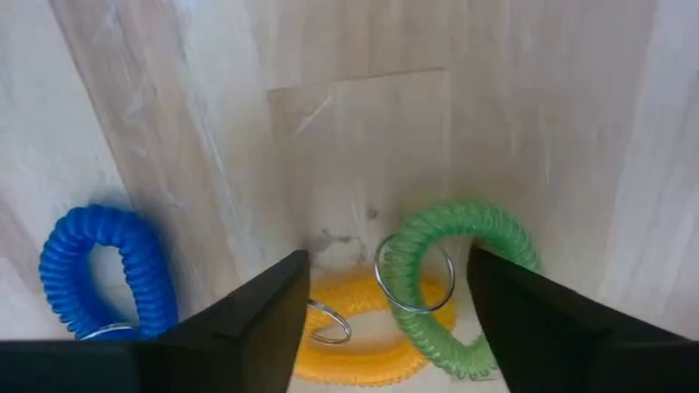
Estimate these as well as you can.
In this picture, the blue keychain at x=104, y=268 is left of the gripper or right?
I'm going with left.
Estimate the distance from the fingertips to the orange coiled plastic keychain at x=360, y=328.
Around 1.2 inches, I'd say.
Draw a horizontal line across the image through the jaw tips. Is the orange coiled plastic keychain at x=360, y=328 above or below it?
In the image, the orange coiled plastic keychain at x=360, y=328 is below the jaw tips.
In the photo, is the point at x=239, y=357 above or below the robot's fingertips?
The point at x=239, y=357 appears below the robot's fingertips in the photo.
